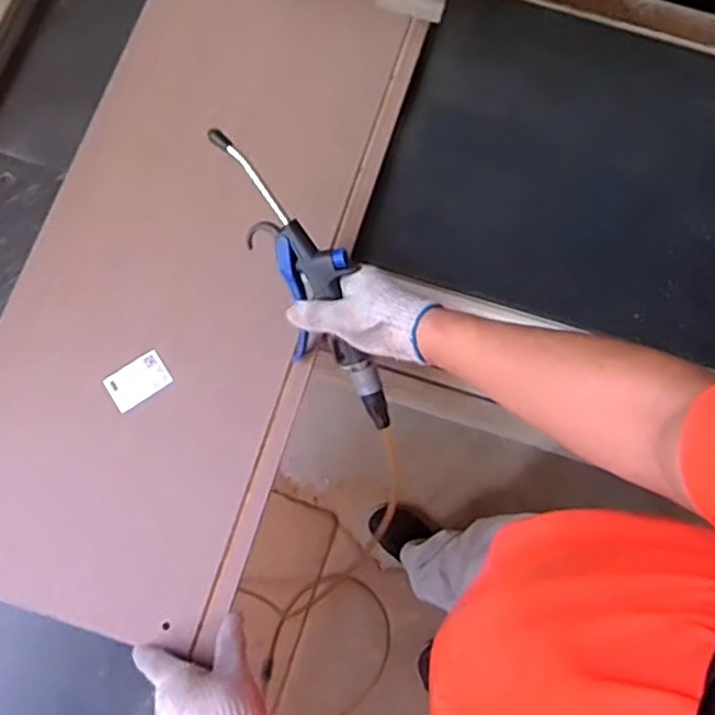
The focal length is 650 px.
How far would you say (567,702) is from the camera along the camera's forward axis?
1.059 feet

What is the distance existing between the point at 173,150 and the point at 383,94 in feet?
0.825

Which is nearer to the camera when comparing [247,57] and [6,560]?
[6,560]

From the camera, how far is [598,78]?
782mm

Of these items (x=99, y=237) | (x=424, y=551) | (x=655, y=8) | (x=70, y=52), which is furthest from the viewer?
(x=424, y=551)

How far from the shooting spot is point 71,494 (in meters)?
0.670

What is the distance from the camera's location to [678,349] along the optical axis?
72.6 cm

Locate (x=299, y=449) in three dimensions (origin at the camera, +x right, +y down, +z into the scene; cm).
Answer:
(-13.6, 21.6, 154.5)

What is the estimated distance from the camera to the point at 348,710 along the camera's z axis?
139.7cm

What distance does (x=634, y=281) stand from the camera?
74.5 centimetres

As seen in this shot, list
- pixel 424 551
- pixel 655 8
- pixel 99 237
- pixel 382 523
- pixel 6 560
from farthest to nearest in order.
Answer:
pixel 382 523
pixel 424 551
pixel 655 8
pixel 99 237
pixel 6 560

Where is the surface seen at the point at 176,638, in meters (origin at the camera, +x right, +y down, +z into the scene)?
(-0.175, 0.272, 0.632)

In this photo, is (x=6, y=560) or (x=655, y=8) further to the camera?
(x=655, y=8)

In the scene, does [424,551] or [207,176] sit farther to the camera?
[424,551]

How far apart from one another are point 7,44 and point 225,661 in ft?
2.431

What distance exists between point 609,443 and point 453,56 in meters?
0.542

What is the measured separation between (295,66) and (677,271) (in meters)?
0.499

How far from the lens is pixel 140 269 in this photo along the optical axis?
0.749 m

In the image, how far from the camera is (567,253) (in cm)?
75.6

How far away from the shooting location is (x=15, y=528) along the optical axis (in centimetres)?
65.0

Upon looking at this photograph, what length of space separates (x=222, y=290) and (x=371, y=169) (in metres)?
0.225

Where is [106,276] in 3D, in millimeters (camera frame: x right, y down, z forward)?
(-281, -90, 734)

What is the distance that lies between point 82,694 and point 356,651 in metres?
0.898
